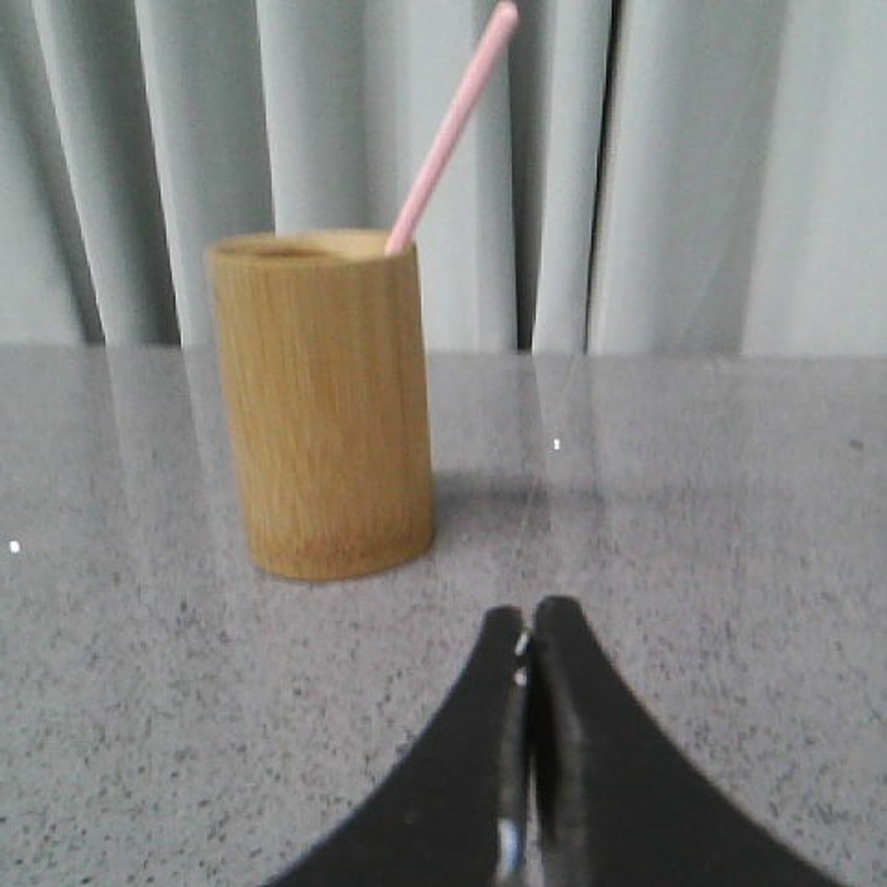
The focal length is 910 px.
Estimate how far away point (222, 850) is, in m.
0.232
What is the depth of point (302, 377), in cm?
32.6
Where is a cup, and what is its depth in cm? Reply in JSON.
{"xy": [320, 342], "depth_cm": 32.2}
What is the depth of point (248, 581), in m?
0.361
